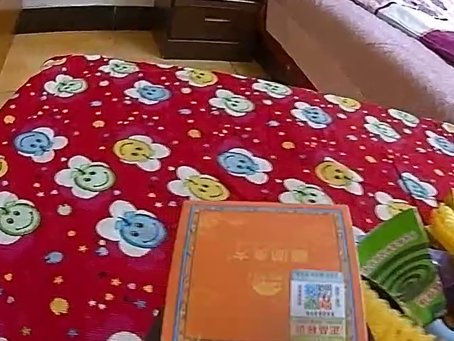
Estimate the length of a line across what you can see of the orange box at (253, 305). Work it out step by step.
Real size ≈ 4.3 cm
Edges: (165, 302), (362, 309)
Apparent size = sqrt((362 - 165)^2 + (309 - 302)^2) = 197 px
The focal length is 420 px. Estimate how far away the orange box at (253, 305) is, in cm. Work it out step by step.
Distance = focal length * real size / apparent size = 420 * 4.3 / 197 = 9.2 cm
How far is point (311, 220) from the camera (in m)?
0.105
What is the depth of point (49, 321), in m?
0.175
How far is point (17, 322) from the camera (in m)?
0.169
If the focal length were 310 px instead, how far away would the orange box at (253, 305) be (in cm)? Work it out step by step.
Distance = focal length * real size / apparent size = 310 * 4.3 / 197 = 6.8 cm
